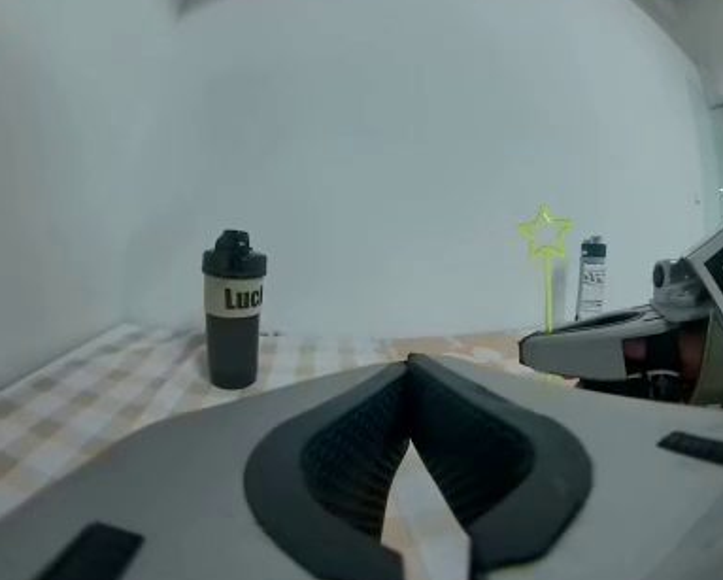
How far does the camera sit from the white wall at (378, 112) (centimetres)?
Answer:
The white wall at (378, 112) sits about 54.8 cm away.
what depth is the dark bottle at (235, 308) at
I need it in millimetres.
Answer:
That's 370 mm.
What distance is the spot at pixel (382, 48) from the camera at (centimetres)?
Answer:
It's roughly 51.5 cm from the lens.
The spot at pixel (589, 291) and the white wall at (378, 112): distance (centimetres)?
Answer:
Straight line: 72.3 cm.
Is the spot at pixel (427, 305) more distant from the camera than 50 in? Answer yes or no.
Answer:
no
